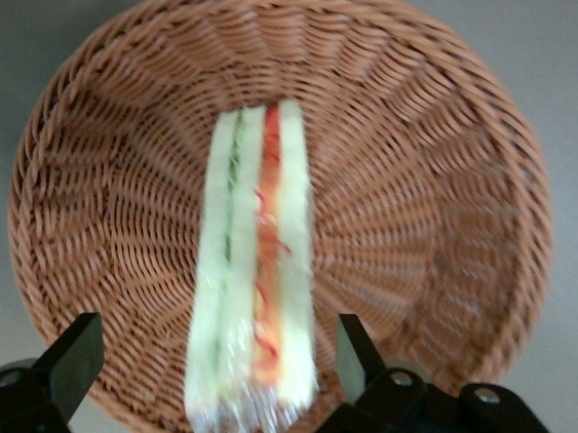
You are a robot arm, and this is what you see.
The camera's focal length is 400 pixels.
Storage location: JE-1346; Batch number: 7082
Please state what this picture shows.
The picture shows a wrapped sandwich lying in a round, brown woven basket, with the dark jaws of a gripper visible at the bottom edge.
Operator question: is the sandwich at x=255, y=249 to the gripper's left in this view?
no
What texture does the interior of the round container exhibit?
The interior has a ridged, woven wicker texture that radiates outward from the centre.
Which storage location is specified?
The specified storage location is JE-1346.
Looking at this wrist-camera photo, should the end effector go up or down to be pointed right at the sandwich at x=255, y=249?
up
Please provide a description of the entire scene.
A round, brown woven basket rests on a plain grey surface and is viewed from above. Inside it lies a sandwich in clear wrapping, with white layers and green and orange-red fillings showing. Two black gripper jaws extend into view from the lower left and lower right.
